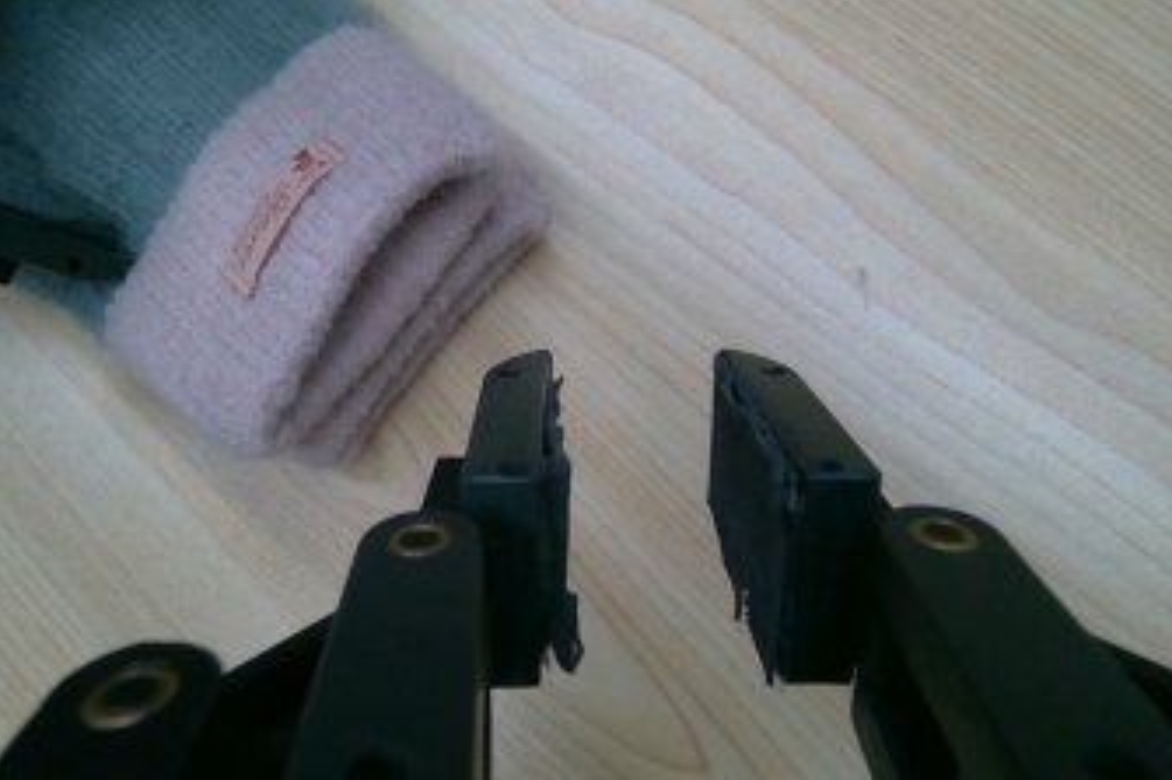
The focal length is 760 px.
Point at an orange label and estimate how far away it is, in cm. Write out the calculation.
Pixel: (316, 159)
Edges: (232, 282), (326, 143)
Span in the image = √((326 − 232)² + (282 − 143)²) = 168 px
Real span ≈ 3.1 cm
Depth = focal length × real span ÷ span in the image = 760 × 3.1 ÷ 168 = 14.0 cm
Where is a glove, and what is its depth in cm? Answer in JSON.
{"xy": [152, 78], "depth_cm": 17.3}
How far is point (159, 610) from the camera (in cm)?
16.4
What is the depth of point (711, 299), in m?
0.171
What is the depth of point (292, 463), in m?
0.169
